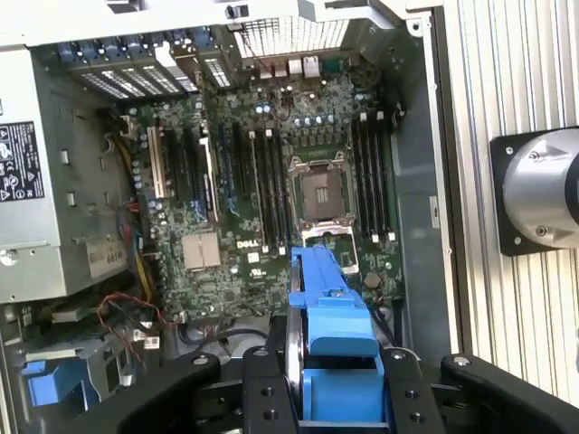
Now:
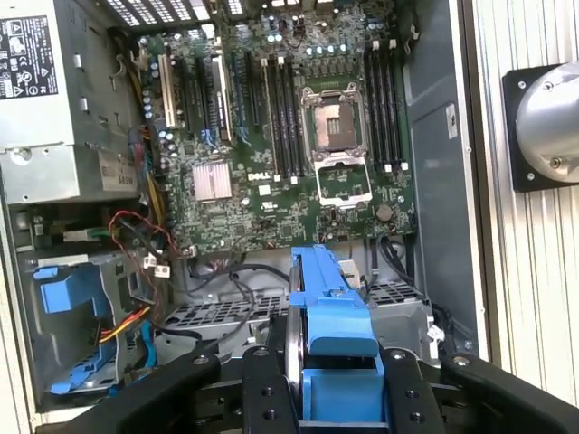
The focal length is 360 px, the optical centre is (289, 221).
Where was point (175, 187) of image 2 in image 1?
[165, 255]
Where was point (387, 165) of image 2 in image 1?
[374, 236]
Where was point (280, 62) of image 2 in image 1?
[268, 135]
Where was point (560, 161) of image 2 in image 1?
[546, 229]
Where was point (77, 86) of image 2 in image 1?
[63, 183]
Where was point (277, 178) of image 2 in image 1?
[265, 248]
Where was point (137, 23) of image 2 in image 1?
[127, 96]
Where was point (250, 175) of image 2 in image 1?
[239, 243]
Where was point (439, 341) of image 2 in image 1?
hidden
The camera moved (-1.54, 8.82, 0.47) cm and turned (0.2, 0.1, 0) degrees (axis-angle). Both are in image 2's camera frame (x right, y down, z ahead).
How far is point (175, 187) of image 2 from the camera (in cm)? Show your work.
Match in image 1: (165, 255)
Lens distortion: small
With the camera's turn undone = (165, 255) rotated by (-0.2, -0.1, 0) degrees = (164, 256)
Parallax in y = 256 - 187 = 69 px
Pixels from centre = 256 - 221 = 35 px
Depth = (focal length × move down - pixels from centre × move ahead) / parallax = (360 × 8.82 - 35 × 0.47) / 69 = (3175.2 - 16.45) / 69 = 3158.75 / 69 = 45.8 cm
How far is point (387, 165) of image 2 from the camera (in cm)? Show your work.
Match in image 1: (374, 236)
Lens distortion: small
With the camera's turn undone = (374, 236) rotated by (-0.2, -0.1, 0) degrees = (373, 237)
Parallax in y = 237 - 165 = 72 px
Pixels from centre = 237 - 221 = 16 px
Depth = (focal length × move down - pixels from centre × move ahead) / parallax = (360 × 8.82 - 16 × 0.47) / 72 = (3175.2 - 7.52) / 72 = 3167.68 / 72 = 44.0 cm
